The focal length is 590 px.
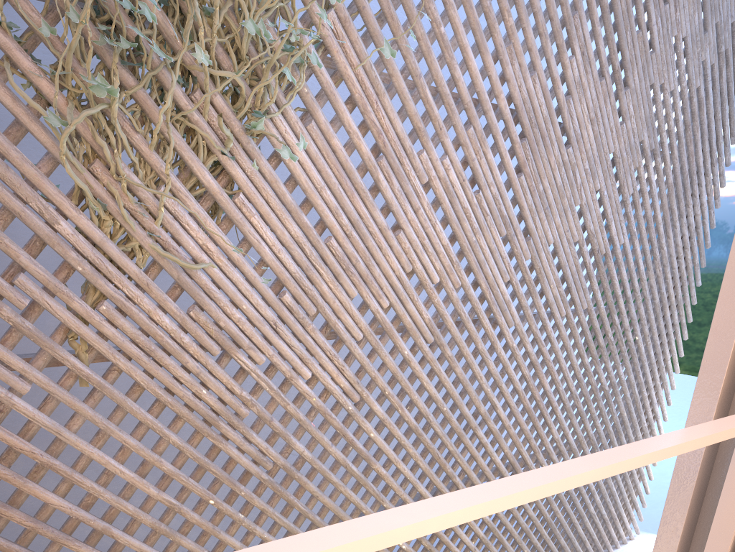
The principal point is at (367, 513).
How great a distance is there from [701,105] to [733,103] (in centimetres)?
40

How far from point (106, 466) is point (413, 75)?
5.04 feet

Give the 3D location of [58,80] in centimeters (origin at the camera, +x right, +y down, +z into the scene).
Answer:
(-65, -91, 124)

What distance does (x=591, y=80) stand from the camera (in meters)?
2.43

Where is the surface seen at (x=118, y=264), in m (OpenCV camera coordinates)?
(-0.62, -0.62, 1.46)

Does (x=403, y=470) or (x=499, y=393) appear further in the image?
(x=499, y=393)

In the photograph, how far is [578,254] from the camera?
9.48ft

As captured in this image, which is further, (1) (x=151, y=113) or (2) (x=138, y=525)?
(2) (x=138, y=525)

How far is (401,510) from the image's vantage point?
26cm

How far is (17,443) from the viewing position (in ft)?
4.70

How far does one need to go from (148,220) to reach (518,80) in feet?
5.10

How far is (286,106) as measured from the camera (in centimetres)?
159

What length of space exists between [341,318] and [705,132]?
8.86 feet

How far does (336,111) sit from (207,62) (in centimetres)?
65

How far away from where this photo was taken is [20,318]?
1.36 m

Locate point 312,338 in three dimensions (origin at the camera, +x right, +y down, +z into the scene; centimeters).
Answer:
(-18, -57, 194)

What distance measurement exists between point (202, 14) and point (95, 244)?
22.9 inches

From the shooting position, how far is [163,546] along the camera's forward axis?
336 centimetres

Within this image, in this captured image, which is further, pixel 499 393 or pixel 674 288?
pixel 674 288

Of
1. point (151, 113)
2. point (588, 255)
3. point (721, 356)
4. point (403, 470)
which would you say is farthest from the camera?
point (588, 255)

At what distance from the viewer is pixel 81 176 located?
1.35 meters

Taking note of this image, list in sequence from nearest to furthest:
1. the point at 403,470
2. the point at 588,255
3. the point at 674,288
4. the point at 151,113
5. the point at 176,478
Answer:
the point at 151,113 → the point at 176,478 → the point at 403,470 → the point at 588,255 → the point at 674,288

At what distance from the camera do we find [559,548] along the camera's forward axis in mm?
3854
